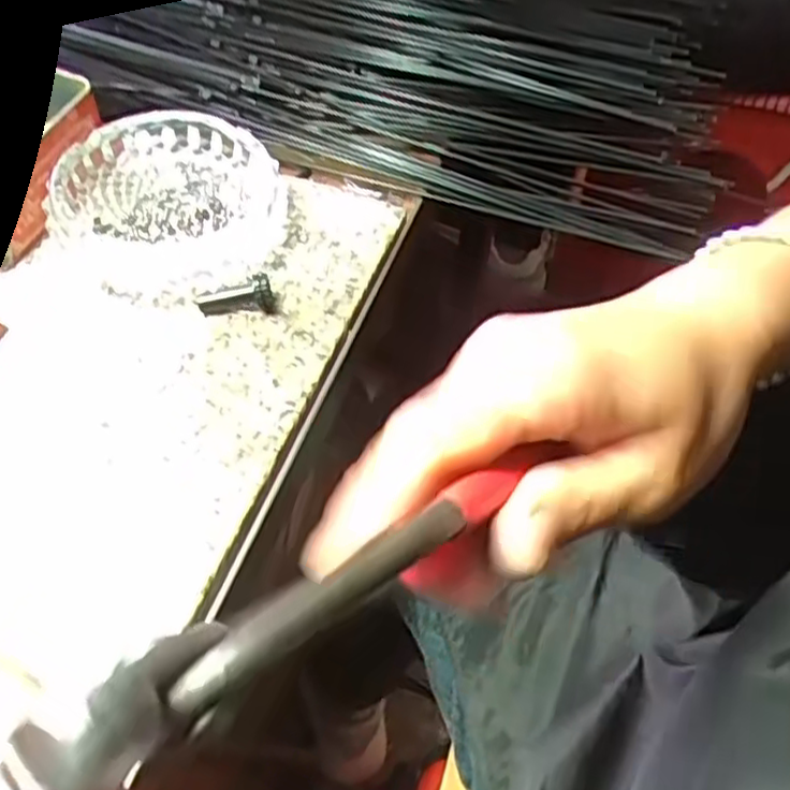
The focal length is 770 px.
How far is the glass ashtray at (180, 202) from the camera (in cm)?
42.5
